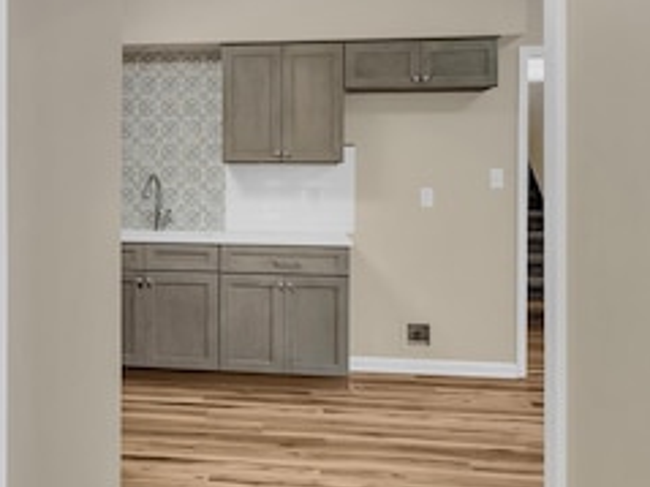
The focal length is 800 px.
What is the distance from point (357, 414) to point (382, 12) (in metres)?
2.32

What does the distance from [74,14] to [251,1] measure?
3.51 m

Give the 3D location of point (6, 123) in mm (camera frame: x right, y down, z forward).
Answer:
(-458, -172, 1079)

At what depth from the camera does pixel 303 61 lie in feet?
16.1

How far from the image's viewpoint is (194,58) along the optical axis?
5193mm

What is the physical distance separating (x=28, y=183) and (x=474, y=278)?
427 centimetres

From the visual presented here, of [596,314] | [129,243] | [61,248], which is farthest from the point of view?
[129,243]

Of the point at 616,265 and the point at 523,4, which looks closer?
the point at 616,265

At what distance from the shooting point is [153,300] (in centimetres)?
481

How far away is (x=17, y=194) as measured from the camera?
1164 millimetres

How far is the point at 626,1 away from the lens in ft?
4.93

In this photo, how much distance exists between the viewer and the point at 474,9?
191 inches

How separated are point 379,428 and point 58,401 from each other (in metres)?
2.82

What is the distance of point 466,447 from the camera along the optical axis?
3.87 metres

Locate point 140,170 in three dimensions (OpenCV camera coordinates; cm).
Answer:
(-125, -49, 522)

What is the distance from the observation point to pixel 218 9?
4.84m

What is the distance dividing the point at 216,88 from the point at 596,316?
3924 millimetres

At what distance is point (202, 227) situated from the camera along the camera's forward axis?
17.4 feet

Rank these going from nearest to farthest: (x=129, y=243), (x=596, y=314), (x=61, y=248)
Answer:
(x=61, y=248) < (x=596, y=314) < (x=129, y=243)

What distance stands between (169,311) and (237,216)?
83cm

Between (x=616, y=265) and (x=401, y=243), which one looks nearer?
(x=616, y=265)

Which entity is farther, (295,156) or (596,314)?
(295,156)

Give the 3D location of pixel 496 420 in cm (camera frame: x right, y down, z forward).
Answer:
(79, 86, 434)
